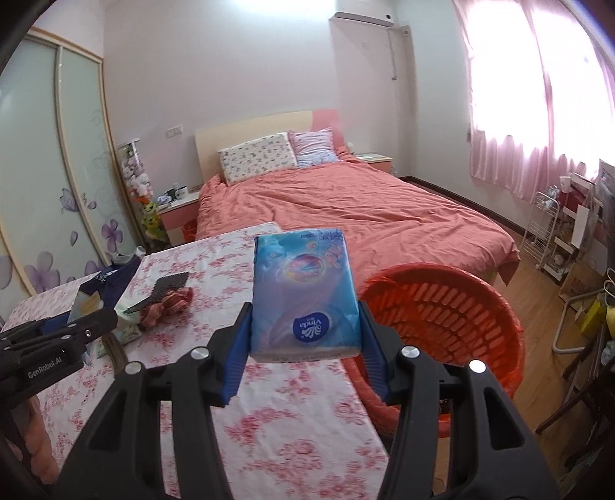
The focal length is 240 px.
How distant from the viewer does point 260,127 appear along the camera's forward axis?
6.649ft

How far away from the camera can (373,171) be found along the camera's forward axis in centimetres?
182.4

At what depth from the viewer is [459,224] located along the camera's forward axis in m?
0.938

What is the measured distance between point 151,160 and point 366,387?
250.1cm

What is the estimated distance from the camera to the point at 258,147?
198.0cm

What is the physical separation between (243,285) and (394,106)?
3.048 m

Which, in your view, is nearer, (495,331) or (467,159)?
(495,331)

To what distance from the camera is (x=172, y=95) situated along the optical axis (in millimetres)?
1628

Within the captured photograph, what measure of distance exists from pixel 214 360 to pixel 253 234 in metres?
0.473

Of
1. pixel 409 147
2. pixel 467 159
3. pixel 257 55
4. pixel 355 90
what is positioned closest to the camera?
pixel 257 55

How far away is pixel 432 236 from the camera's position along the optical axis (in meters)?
0.877

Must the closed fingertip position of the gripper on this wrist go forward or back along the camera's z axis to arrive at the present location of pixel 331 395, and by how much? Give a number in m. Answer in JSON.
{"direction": "forward", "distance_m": 0.077}

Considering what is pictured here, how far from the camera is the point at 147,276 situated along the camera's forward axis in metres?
0.428

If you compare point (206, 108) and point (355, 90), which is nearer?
point (206, 108)

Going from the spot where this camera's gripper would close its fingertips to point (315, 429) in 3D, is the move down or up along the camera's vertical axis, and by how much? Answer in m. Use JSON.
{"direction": "down", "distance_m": 0.131}

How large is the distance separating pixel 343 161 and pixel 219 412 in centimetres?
222.8

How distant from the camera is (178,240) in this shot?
195.4 cm

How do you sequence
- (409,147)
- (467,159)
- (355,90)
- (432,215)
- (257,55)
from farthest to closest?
1. (409,147)
2. (355,90)
3. (467,159)
4. (257,55)
5. (432,215)

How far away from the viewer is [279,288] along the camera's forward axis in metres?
0.113

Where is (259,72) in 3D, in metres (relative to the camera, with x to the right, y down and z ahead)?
(-0.463, -1.762, 1.808)

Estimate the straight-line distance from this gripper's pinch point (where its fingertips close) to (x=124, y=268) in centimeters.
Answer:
15.4

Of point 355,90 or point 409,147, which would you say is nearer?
point 355,90

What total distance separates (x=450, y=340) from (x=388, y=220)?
0.790 metres

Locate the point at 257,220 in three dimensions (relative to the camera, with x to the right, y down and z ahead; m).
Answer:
(-0.248, -0.155, 1.189)

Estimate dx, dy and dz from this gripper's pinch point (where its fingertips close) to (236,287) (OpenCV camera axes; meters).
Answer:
(-0.115, 0.022, 0.244)

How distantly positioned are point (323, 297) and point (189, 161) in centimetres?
239.7

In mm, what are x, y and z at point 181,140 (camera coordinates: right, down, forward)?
(-1212, -1073, 1879)
